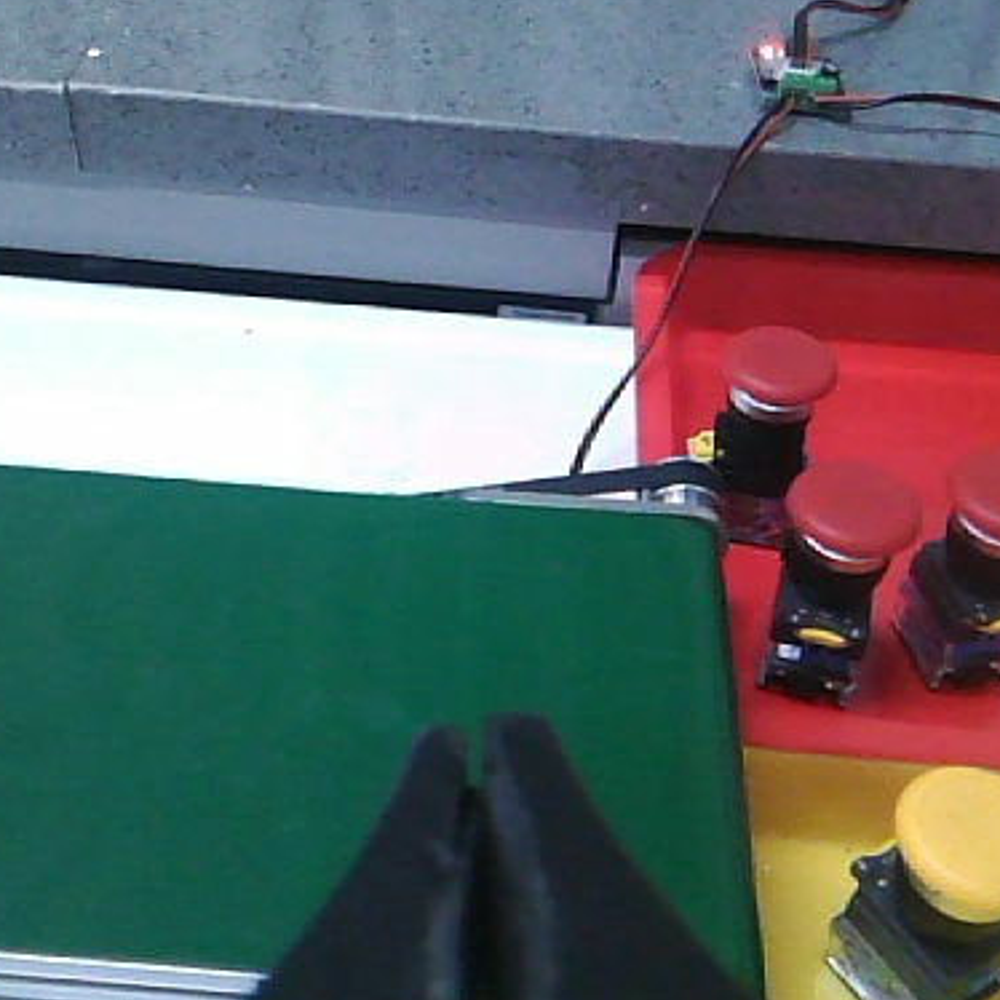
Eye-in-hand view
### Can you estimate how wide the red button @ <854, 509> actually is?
The red button @ <854, 509> is approximately 3.7 cm in width.

